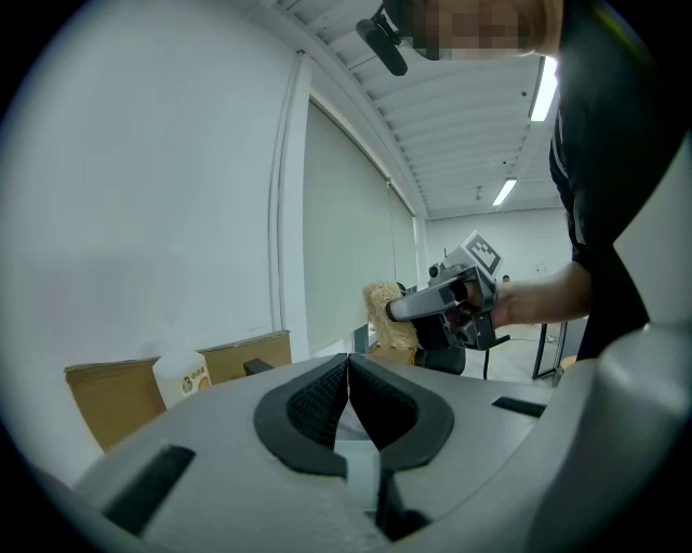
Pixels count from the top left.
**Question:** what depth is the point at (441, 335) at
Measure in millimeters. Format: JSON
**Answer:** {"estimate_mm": 198}

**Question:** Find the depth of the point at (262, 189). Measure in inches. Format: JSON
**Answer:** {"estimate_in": 19.2}

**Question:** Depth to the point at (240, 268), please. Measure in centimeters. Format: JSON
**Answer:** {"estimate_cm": 42.5}

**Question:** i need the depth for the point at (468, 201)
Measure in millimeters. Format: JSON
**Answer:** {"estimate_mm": 3252}

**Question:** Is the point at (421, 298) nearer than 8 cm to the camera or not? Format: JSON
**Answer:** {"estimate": false}

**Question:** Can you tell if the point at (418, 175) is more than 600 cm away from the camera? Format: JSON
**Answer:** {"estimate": false}

